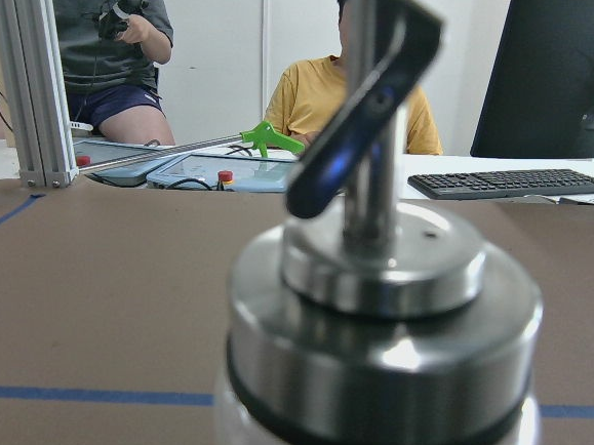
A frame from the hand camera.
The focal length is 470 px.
How far away does the surface at [428, 124] sit from the point where this was shot? A rough figure will do. Tell me briefly.
Roughly 1.53 meters.

Find the distance between the surface at [265, 367] and the camera. A rough figure will do. Tell me briefly.
Maybe 0.13 meters.

How far back from the lens is the surface at [120, 388]? A rough figure will do. Tell me briefly.
0.30 meters.

Range to the surface at [388, 183]? A rough figure will do. Tell me briefly.
I'd estimate 0.14 meters.

I'd like the distance from the camera to the surface at [212, 153]. A rough figure will do. Tell me briefly.
Maybe 1.14 meters.

Let me know the depth of the surface at [465, 351]. A rough figure will do. Tell me briefly.
0.13 meters from the camera.

